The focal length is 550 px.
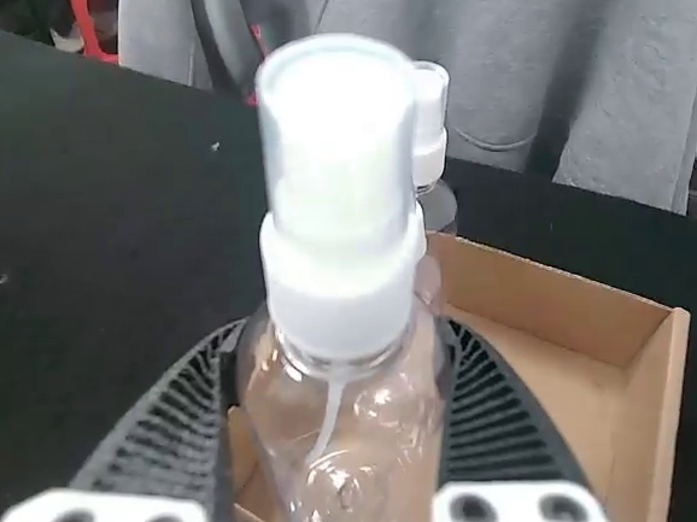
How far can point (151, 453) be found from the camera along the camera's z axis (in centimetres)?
7.9

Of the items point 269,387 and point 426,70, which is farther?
point 426,70

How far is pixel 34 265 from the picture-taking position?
1.098 ft

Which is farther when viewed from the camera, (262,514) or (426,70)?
(262,514)

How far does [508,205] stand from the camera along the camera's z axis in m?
0.35

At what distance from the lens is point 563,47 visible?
16.86 inches

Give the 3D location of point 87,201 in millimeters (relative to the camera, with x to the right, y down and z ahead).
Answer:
(-175, -40, 369)

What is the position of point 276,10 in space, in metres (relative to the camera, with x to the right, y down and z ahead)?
(-0.067, -0.234, 0.509)

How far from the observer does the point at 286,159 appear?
72 millimetres

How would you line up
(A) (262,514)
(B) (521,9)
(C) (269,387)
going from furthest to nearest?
1. (B) (521,9)
2. (A) (262,514)
3. (C) (269,387)

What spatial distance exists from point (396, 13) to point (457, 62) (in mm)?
65

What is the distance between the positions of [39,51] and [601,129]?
505mm

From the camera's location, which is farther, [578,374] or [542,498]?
[578,374]

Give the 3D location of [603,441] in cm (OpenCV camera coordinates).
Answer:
(11.6, 8.2, 25.1)

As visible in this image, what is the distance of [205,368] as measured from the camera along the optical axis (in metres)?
0.10

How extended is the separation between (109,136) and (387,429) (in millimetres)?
383

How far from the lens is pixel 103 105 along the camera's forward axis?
44.1cm

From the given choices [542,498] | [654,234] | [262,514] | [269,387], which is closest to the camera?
[542,498]

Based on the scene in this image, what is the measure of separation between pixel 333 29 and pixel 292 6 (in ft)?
0.15

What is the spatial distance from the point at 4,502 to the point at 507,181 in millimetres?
326

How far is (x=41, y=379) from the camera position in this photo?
28.4 centimetres

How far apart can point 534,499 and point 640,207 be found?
312 mm

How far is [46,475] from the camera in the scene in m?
0.25
